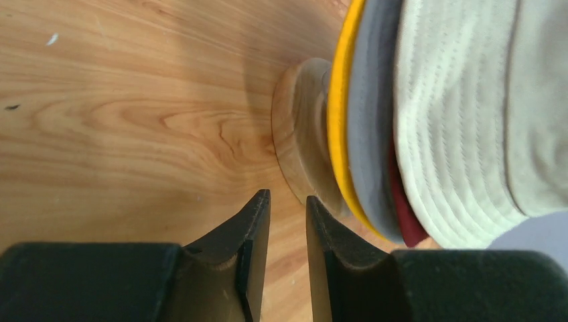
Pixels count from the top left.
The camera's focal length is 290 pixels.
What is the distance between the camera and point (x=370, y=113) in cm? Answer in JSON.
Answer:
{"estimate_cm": 15.5}
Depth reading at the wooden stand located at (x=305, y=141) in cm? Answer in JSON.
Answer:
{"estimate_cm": 23.7}
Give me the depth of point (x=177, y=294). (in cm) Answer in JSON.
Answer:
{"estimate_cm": 3.9}
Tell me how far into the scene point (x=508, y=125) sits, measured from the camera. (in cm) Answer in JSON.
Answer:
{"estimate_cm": 13.9}
